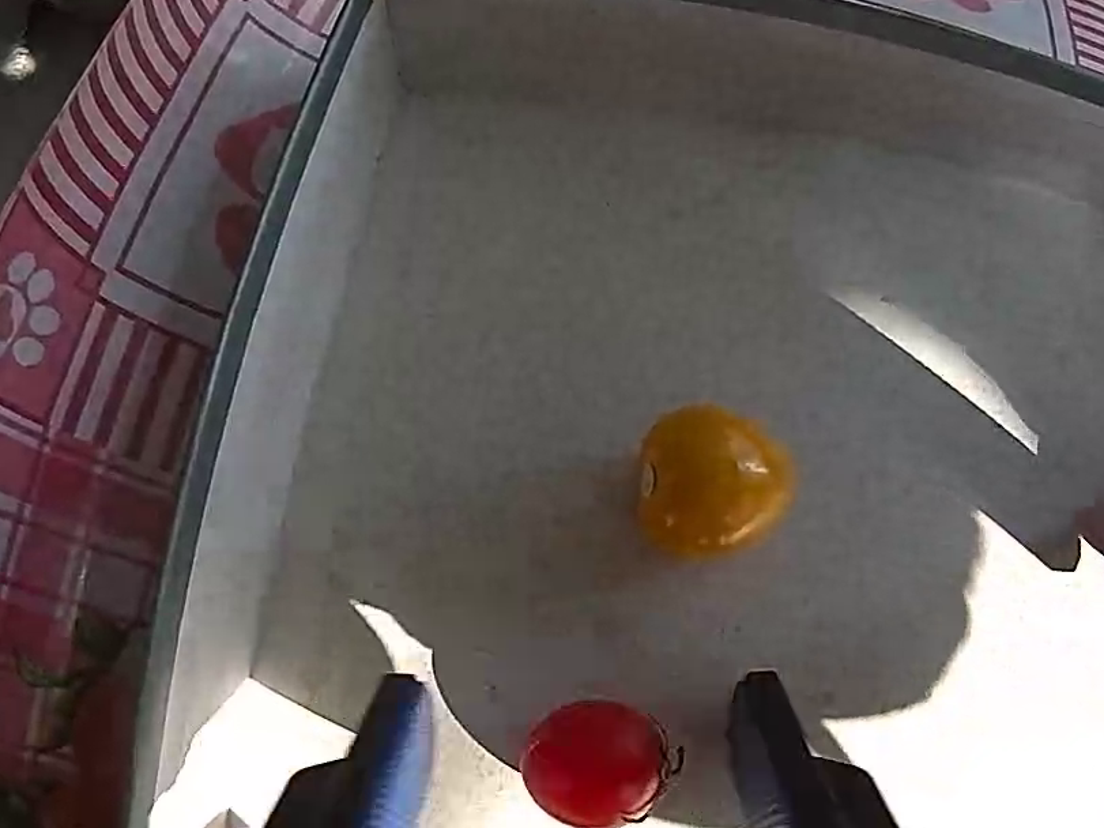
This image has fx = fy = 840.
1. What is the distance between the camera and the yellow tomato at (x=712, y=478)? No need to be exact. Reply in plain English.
The depth of the yellow tomato at (x=712, y=478) is 12 cm.
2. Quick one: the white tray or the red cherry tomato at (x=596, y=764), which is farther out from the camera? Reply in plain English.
Of the red cherry tomato at (x=596, y=764) and the white tray, the more remote from the camera is the white tray.
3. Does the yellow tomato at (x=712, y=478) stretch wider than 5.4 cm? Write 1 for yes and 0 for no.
0
